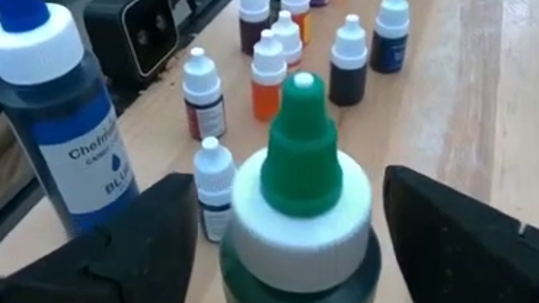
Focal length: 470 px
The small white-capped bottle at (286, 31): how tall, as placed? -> 4.5 centimeters
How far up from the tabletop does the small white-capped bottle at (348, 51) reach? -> 4.4 centimeters
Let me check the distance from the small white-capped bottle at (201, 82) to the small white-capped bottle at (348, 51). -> 7.5 centimeters
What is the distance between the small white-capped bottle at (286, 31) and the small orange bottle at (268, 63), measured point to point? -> 2.2 centimeters
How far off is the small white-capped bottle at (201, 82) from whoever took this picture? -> 21.6 centimeters
